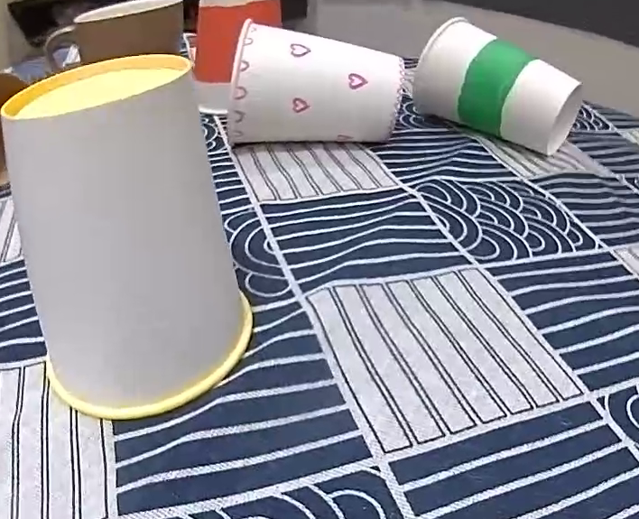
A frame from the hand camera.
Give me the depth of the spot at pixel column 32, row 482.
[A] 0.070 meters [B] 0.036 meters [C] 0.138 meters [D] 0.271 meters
C
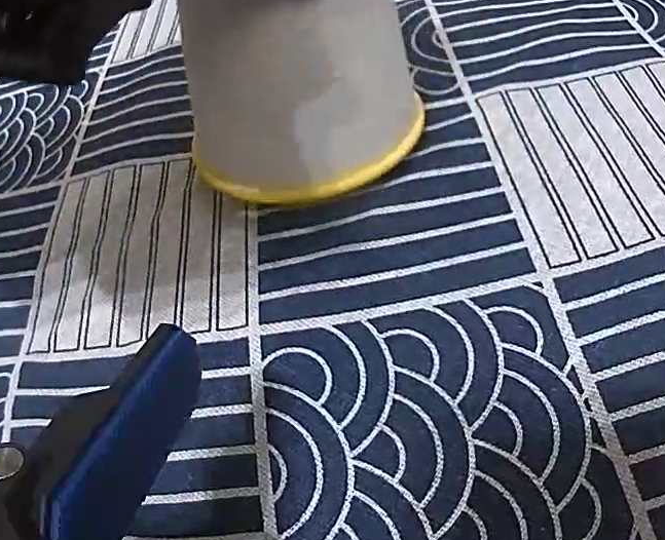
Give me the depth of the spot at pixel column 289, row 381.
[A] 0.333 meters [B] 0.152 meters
B
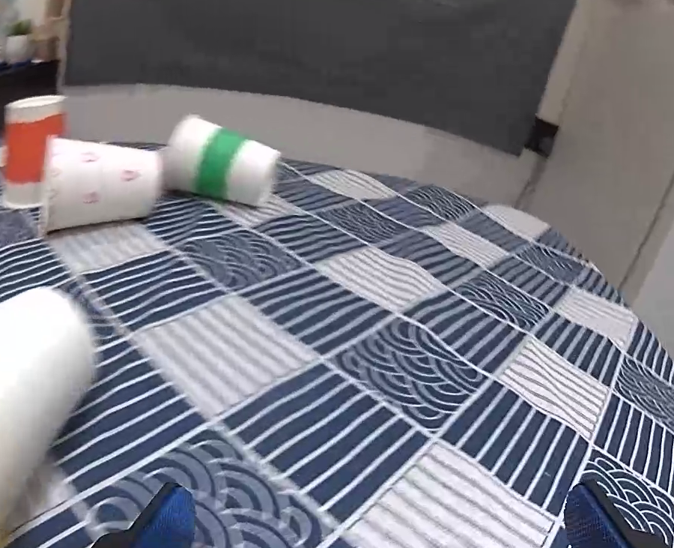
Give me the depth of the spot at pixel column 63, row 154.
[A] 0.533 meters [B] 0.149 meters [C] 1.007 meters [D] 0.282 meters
D
